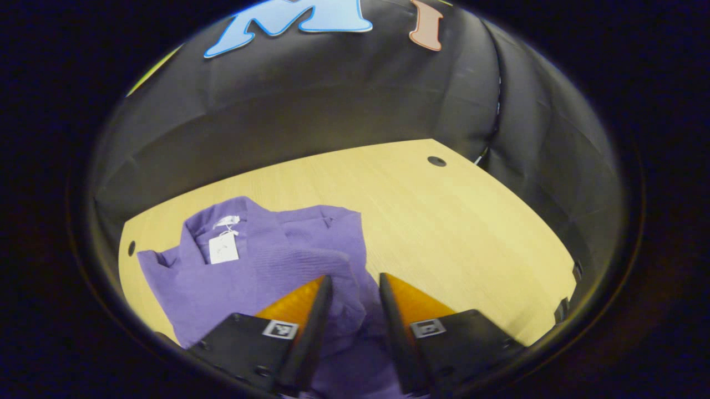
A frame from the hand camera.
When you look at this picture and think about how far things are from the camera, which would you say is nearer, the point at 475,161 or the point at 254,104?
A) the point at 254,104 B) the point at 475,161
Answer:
A)
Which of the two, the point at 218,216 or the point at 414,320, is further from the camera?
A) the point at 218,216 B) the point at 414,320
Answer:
A)
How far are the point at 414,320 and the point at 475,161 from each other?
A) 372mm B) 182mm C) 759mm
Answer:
C)
